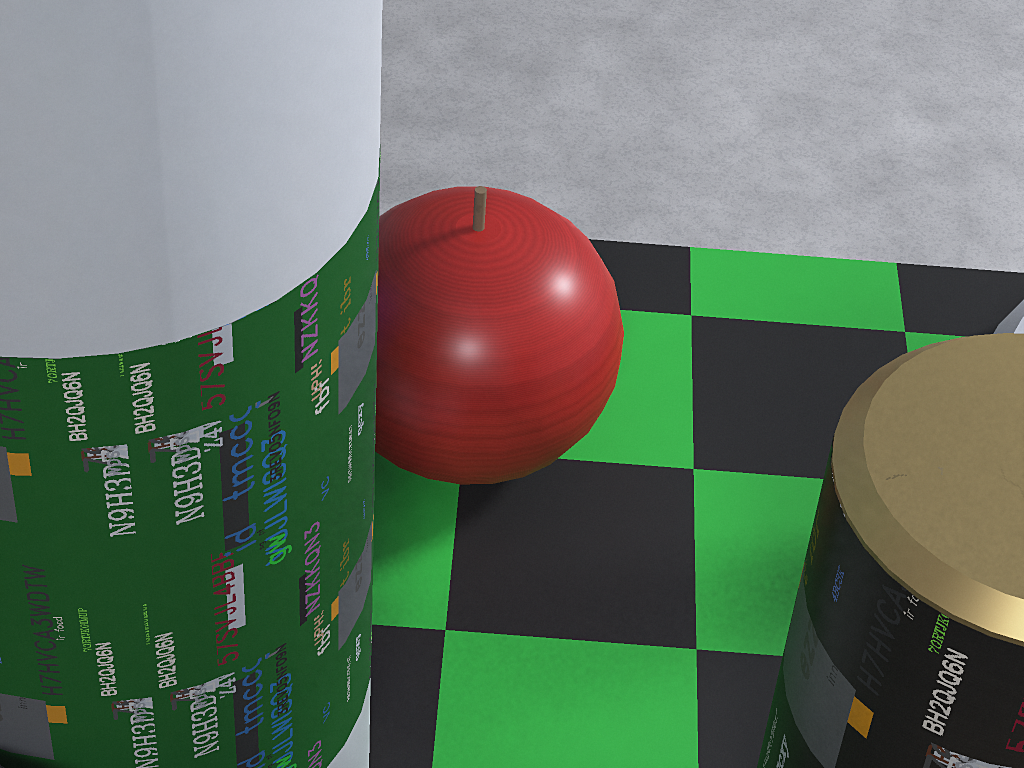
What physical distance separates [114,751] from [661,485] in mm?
179

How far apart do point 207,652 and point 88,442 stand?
0.168 ft

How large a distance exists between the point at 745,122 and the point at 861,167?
0.11 m

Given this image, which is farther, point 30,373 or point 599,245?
point 599,245

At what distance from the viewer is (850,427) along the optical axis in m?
0.32

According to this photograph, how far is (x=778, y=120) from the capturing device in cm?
178.3

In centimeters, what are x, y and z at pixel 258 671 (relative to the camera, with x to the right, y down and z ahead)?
(-4.0, 4.5, 33.1)

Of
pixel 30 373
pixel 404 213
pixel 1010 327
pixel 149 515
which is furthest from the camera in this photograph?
pixel 1010 327

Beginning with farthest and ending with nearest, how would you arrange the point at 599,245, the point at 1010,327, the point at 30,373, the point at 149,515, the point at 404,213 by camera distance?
the point at 599,245
the point at 1010,327
the point at 404,213
the point at 149,515
the point at 30,373

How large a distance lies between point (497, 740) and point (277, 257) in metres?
0.17

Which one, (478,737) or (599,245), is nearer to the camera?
(478,737)

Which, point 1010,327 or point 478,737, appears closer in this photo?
point 478,737

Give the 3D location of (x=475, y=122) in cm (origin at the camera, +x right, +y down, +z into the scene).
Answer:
(-3.0, -21.8, 175.6)

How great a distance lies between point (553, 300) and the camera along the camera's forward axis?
43.7 centimetres

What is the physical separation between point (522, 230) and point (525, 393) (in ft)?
0.12

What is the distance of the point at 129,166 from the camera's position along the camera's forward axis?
0.25 m

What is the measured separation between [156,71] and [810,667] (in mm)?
150

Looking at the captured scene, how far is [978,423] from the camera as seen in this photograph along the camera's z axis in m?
0.32

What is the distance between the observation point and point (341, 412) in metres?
0.31

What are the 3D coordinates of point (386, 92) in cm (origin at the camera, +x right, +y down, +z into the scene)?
(-10.6, -24.7, 177.9)

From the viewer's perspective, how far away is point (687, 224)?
167.4cm

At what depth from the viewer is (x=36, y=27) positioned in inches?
9.32

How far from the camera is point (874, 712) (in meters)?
0.32
